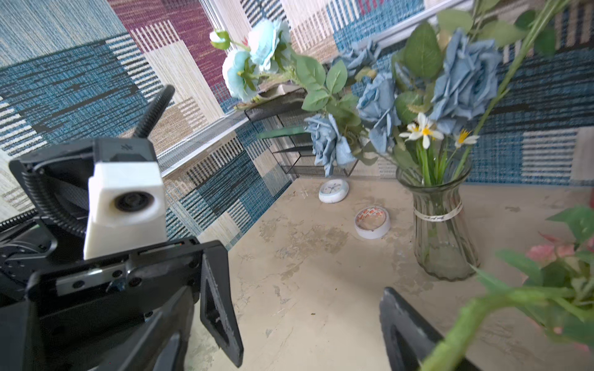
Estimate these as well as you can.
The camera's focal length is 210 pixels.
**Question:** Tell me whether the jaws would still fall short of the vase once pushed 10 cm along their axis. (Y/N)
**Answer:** Y

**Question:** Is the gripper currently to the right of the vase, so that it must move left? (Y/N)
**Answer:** N

